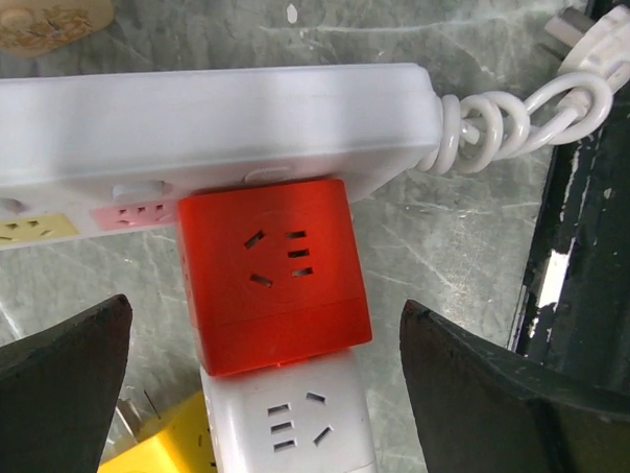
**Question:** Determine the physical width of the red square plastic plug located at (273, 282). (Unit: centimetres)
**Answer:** 5.6 centimeters

